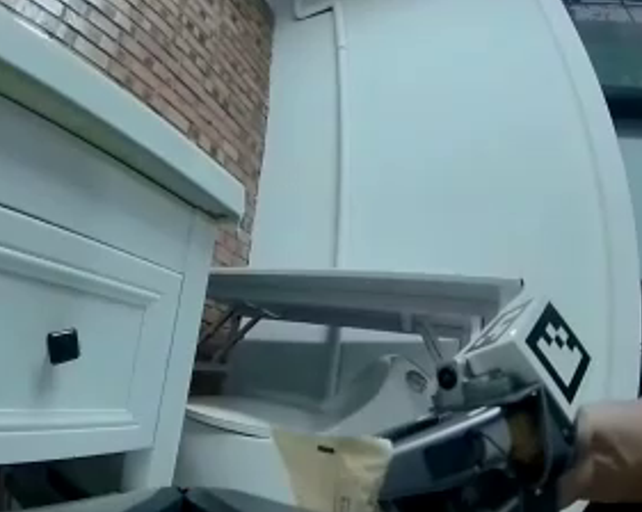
Prompt: If you stretched a string from the spot at pixel [37, 19] straight to the spot at pixel [42, 74], how long would it be, in inches?
Response: 27.9 in

Prompt: Camera-to-spot at pixel [339, 376] range, in inches?
Response: 44.7 in

Prompt: camera to the spot at pixel [364, 321] distance pls
Report lengths in inches.
Response: 35.5 in

Prompt: What is the distance between the camera and the spot at pixel [263, 53], in inches?
Response: 63.0 in

Prompt: Is the spot at pixel [37, 19] nearer to the point the photo was taken from than the spot at pixel [357, 197]?
Response: yep

Prompt: The spot at pixel [346, 220] vs the spot at pixel [42, 74], which is nearer the lens?
Response: the spot at pixel [42, 74]

Prompt: What's the straight distance from the spot at pixel [339, 376] over to the spot at pixel [346, 220], in inches?
Response: 21.4 in

